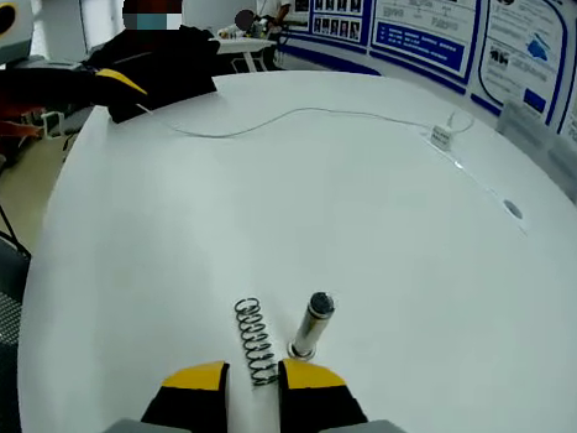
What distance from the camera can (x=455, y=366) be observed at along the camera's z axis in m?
0.13

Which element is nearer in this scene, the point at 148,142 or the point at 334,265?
the point at 334,265

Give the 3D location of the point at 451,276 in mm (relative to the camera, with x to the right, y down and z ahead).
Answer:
(143, 47, 189)

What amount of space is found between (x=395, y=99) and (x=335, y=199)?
20.36 inches

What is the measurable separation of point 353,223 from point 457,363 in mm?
145

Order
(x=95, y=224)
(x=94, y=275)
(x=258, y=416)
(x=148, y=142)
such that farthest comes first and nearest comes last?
(x=148, y=142) > (x=95, y=224) > (x=94, y=275) > (x=258, y=416)

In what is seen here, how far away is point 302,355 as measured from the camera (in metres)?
0.13

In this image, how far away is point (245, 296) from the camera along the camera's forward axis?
16.1 cm

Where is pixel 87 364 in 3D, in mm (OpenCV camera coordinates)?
(-123, 91, 105)

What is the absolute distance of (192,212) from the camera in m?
0.22

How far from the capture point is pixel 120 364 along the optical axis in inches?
4.43

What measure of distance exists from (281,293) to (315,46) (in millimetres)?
3798

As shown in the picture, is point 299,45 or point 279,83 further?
point 299,45

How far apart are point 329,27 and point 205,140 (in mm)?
3362

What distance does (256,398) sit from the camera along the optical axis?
0.11m

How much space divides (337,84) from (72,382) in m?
0.74

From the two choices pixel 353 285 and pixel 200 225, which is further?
pixel 200 225

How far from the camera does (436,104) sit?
687 mm

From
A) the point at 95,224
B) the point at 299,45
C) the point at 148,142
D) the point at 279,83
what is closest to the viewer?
the point at 95,224

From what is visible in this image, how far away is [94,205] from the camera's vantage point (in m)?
0.21

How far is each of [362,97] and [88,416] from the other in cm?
68.4

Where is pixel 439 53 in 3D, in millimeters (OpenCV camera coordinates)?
(1332, -1404, 1625)

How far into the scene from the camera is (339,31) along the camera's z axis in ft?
8.36
